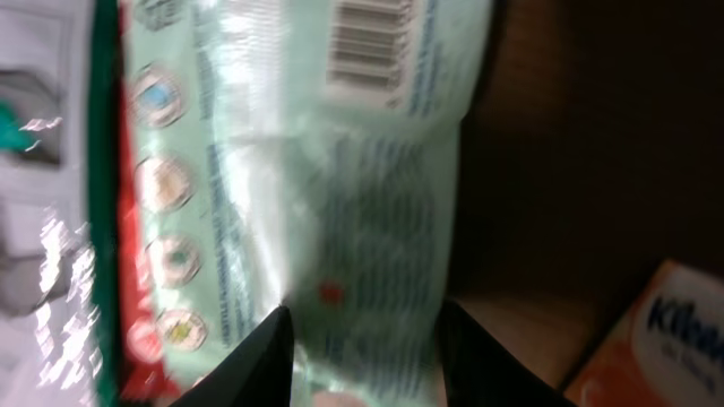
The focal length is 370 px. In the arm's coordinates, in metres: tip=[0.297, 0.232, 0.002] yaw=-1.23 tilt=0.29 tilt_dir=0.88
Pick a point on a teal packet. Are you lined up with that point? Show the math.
Teal packet: at (300, 97)
Where the gripper would land: (360, 326)
Gap right in the picture: about -0.016 m
Gap up in the picture: about 0.061 m
Picture right, in the arm's axes = (cos(yaw), sin(yaw)) = (cos(-1.23), sin(-1.23)) = (0.334, -0.942)
Picture up, in the arm's axes = (-sin(yaw), cos(yaw)) = (0.942, 0.334)
Move = gap right * picture right + gap up * picture up = -0.016 * (0.334, -0.942) + 0.061 * (0.942, 0.334) = (0.052, 0.035) m
Target = tip + move = (0.297, 0.232) + (0.052, 0.035) = (0.349, 0.267) m
Distance to move = sqrt(0.052^2 + 0.035^2) = 0.063 m
Lined up (within 0.02 m)? 0.063 >= 0.02, so no
